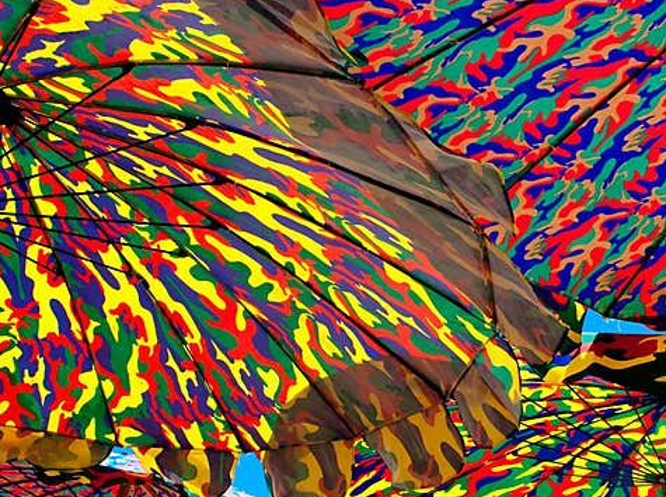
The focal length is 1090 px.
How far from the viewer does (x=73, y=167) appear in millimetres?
6029

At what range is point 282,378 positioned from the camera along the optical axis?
691 cm

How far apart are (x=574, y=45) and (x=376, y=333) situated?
88.8 inches

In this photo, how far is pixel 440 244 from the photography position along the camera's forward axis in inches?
223

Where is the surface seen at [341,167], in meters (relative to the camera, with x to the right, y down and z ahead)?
(0.04, -0.38, 5.20)

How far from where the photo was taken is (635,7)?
15.6ft

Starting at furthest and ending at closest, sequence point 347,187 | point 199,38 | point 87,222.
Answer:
point 87,222 → point 347,187 → point 199,38

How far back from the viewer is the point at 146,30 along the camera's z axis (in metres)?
4.30

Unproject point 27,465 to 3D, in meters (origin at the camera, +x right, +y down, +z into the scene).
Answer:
(-2.81, 2.00, 10.16)

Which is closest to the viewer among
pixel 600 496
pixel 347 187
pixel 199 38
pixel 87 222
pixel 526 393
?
pixel 199 38

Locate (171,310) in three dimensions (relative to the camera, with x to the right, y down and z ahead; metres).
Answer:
(-1.00, 0.39, 6.84)

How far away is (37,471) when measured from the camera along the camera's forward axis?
1022cm

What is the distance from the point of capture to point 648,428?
878 centimetres

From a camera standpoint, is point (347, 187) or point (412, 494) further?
point (412, 494)

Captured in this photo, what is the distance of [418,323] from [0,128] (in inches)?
98.4

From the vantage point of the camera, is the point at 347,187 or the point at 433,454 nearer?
the point at 347,187

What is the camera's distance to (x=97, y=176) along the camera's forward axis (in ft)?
19.8

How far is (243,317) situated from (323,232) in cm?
105

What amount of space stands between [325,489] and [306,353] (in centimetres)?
94

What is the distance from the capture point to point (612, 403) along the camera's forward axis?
8338 millimetres

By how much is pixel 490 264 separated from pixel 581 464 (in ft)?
13.5

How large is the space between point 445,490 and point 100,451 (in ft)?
10.1

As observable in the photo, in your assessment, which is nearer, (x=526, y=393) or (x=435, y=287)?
(x=435, y=287)
